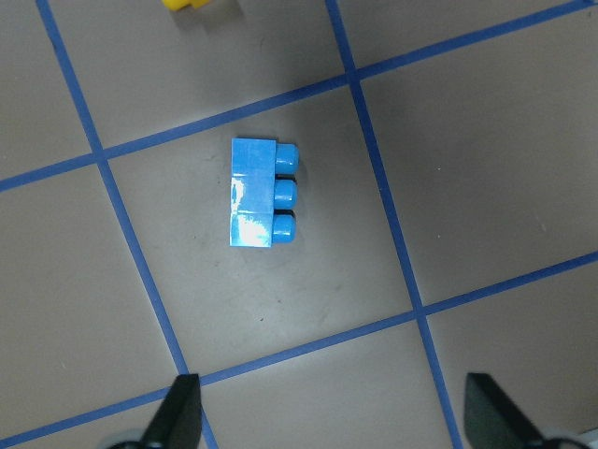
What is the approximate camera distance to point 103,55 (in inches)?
14.83

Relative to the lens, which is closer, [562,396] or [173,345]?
[173,345]

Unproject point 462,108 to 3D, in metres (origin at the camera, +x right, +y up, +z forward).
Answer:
(0.149, 0.109, 0.401)

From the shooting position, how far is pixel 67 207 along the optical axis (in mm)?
396

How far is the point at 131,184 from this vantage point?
39.5cm

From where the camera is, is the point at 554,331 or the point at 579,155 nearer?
the point at 579,155

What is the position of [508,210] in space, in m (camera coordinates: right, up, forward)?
(0.200, 0.016, 0.418)

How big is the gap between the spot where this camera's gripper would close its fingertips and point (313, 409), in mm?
308

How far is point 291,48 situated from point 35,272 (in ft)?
1.029

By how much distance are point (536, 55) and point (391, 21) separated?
0.456 feet

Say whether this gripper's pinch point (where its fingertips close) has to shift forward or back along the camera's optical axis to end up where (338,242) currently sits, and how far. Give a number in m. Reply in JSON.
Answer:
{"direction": "forward", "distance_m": 0.254}

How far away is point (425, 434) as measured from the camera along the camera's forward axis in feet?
1.482

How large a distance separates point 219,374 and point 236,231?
0.155 m

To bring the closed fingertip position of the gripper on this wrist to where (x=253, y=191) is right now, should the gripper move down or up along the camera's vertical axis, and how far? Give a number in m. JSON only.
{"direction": "up", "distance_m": 0.087}

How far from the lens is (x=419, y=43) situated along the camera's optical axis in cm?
39.0

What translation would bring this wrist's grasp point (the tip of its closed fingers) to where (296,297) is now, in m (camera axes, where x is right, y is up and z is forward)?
(-0.017, -0.012, 0.261)

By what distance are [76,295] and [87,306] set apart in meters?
0.015

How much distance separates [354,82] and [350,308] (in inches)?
8.37

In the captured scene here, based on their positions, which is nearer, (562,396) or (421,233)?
(421,233)

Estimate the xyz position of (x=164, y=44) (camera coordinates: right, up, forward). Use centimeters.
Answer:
(-11.9, 15.9, 37.8)

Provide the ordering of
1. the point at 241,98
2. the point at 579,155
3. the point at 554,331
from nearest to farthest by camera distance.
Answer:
the point at 241,98 → the point at 579,155 → the point at 554,331

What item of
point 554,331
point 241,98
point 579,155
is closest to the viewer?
point 241,98

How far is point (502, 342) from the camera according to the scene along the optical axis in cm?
43.9

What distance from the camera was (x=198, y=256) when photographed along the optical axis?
0.409m

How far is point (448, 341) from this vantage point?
1.431 feet

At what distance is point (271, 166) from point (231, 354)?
0.631 ft

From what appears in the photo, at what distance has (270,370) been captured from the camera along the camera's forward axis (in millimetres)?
431
